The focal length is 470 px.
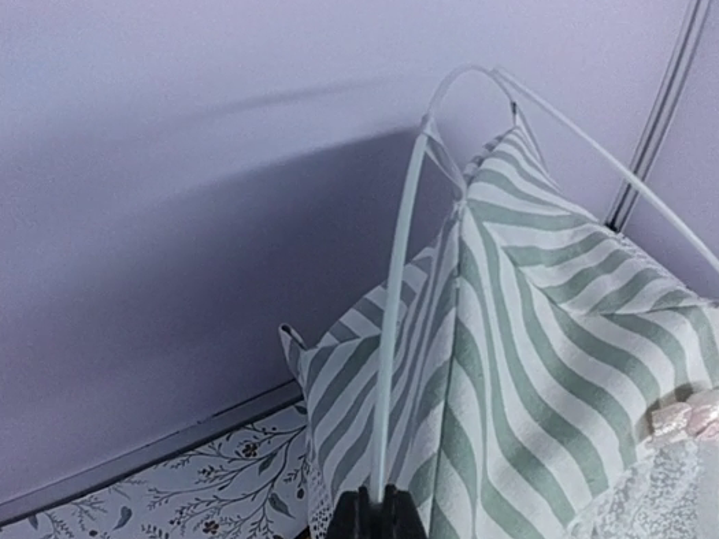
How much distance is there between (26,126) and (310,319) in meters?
0.328

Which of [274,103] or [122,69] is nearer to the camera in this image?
[122,69]

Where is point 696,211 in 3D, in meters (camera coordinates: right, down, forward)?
(0.591, -0.105, 0.670)

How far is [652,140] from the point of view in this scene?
68.7 cm

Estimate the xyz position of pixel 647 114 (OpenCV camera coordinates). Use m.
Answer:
(0.482, -0.264, 0.654)

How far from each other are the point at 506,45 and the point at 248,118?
255 mm

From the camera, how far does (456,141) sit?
42.9 centimetres

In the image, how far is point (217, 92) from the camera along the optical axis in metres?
0.279

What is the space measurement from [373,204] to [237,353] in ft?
0.644

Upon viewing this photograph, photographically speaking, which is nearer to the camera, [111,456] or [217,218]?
[217,218]

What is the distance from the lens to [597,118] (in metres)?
0.569

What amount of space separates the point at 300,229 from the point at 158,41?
0.201 meters

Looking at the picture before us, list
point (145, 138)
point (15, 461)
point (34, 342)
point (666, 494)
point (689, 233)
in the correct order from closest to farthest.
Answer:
point (666, 494) → point (145, 138) → point (34, 342) → point (15, 461) → point (689, 233)

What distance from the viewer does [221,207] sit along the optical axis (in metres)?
0.336

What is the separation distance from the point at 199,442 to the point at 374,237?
283mm

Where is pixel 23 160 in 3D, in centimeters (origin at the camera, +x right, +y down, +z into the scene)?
(-20.3, -6.6, 22.7)

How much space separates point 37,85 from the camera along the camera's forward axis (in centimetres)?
20.7

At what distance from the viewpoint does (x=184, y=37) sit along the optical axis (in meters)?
0.243

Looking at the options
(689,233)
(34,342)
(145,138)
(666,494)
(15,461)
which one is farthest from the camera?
(689,233)

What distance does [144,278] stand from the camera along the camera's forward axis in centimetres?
33.2

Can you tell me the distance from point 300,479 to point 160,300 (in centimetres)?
22.5

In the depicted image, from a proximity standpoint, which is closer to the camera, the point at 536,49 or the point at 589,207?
the point at 536,49

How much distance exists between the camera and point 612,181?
0.724 meters
